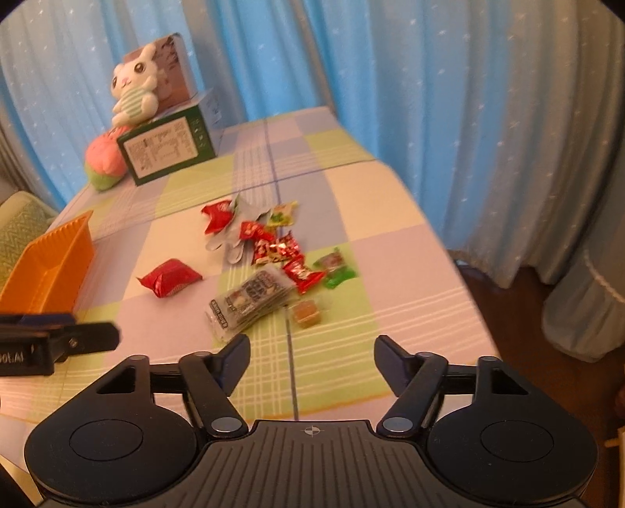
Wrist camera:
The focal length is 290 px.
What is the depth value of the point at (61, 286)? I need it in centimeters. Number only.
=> 29.2
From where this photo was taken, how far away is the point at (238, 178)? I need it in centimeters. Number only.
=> 47.3
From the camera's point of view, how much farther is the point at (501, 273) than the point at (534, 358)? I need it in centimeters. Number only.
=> 19.5
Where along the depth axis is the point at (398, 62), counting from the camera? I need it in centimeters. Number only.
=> 61.8
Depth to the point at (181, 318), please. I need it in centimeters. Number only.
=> 28.8
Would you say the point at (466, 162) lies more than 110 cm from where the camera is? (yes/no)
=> No
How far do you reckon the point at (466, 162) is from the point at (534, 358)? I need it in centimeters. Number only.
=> 79.7
